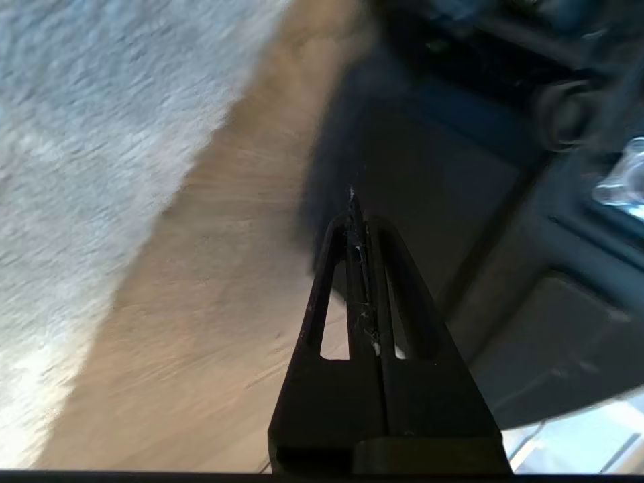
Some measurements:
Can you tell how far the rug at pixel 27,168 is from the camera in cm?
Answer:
About 17.8cm.
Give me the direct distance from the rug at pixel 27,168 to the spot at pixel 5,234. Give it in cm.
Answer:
approx 3.2cm
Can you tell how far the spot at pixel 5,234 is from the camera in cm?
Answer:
Roughly 18.5cm.
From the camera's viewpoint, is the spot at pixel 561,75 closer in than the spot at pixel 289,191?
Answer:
yes
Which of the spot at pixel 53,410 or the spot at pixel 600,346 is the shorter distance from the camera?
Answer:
Going with the spot at pixel 600,346.
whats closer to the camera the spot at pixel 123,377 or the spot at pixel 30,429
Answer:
The spot at pixel 30,429 is nearer the lens.
